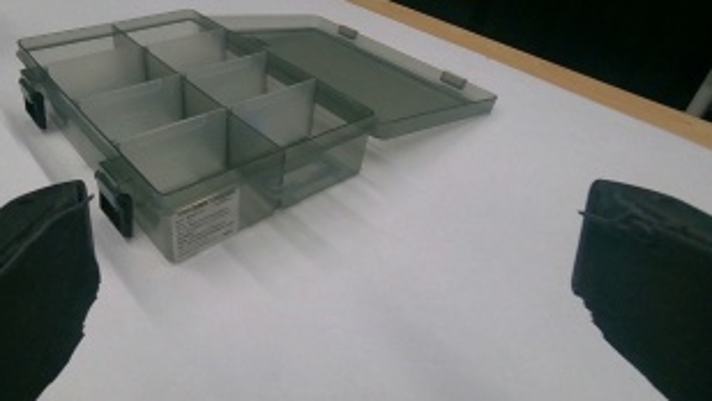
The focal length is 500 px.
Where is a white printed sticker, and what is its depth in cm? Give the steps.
Pixel: (203, 222)
Endpoints: (173, 238), (237, 206)
Span in the image = √((237 − 173)² + (238 − 206)²) = 72 px
Actual span ≈ 3.3 cm
Depth = focal length × actual span ÷ span in the image = 500 × 3.3 ÷ 72 = 22.9 cm
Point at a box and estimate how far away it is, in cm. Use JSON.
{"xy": [217, 114], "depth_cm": 26.3}
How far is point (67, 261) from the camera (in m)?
0.077
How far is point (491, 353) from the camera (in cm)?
20.5
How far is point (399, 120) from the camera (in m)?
0.291
